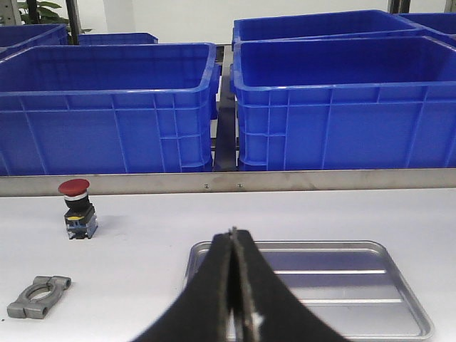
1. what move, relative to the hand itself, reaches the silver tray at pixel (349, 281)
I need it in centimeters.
right by 12.9, down by 18.4 and forward by 21.6
